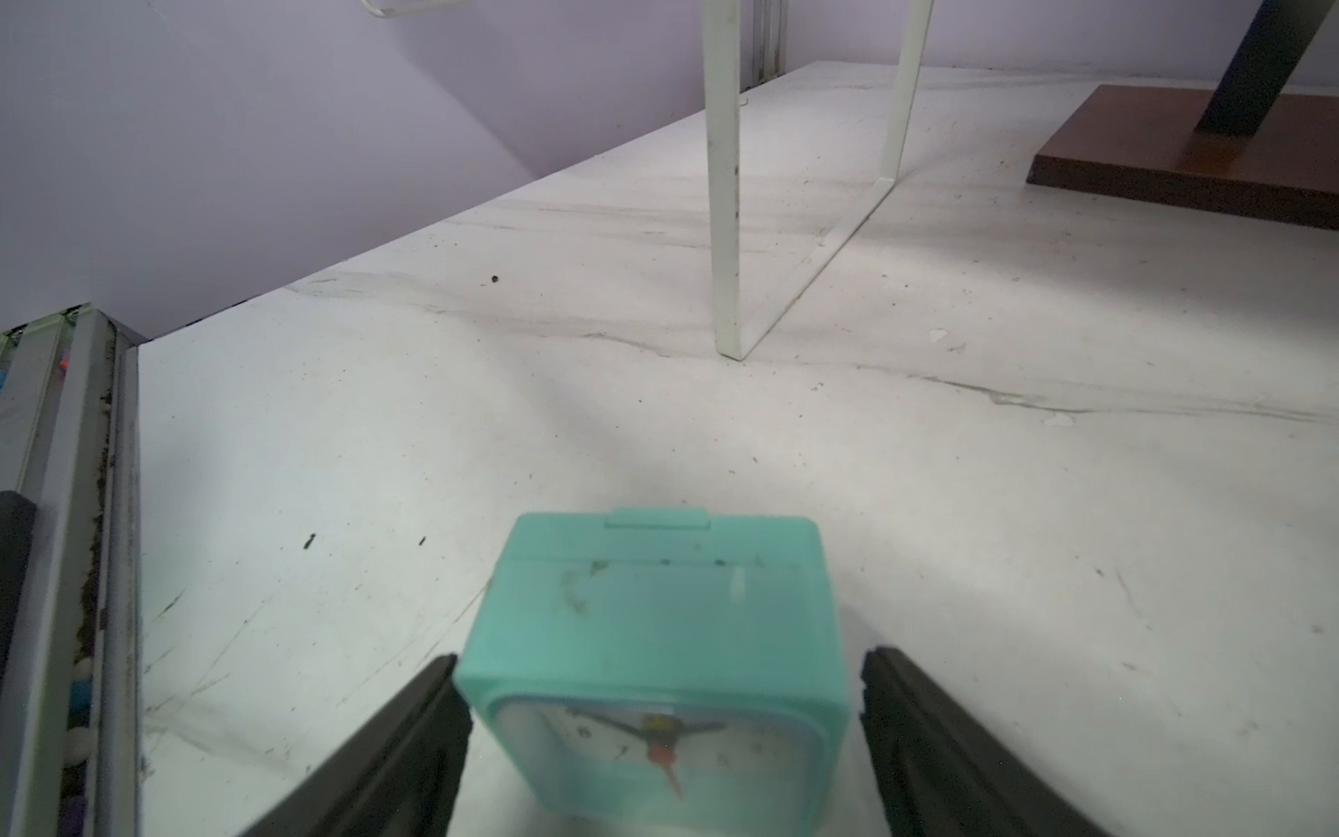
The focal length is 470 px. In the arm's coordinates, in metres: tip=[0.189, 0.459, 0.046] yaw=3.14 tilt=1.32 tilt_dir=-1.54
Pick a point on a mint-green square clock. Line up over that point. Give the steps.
Mint-green square clock: pixel (653, 616)
Going straight down, the gripper lands at: (665, 676)
Gap right in the picture ~ 0.002 m
Gap up in the picture ~ -0.003 m
Picture right, in the arm's axes = (cos(yaw), sin(yaw)) = (cos(3.14), sin(3.14)) = (-1.000, 0.002)
Picture up, in the arm's axes = (-sin(yaw), cos(yaw)) = (-0.002, -1.000)
Move = gap right * picture right + gap up * picture up = 0.002 * (-1.000, 0.002) + (-0.003) * (-0.002, -1.000) = (-0.002, 0.003) m
Target = tip + move = (0.189, 0.459) + (-0.002, 0.003) = (0.187, 0.462) m
Distance to move = sqrt((-0.002)**2 + 0.003**2) = 0.004 m
Already lined up (within 0.02 m)? 0.004 < 0.02, so yes
